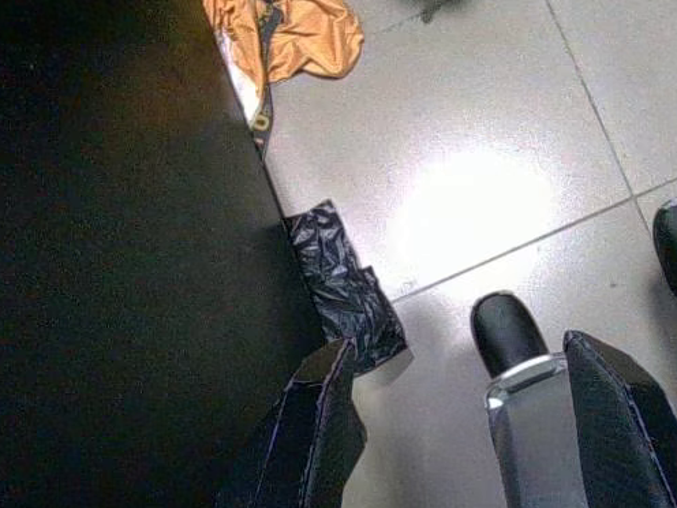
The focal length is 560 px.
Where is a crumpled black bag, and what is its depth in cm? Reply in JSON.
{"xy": [347, 286], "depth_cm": 66.2}
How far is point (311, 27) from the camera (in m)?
0.67
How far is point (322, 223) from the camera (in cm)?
67.5
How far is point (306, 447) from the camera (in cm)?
7.8
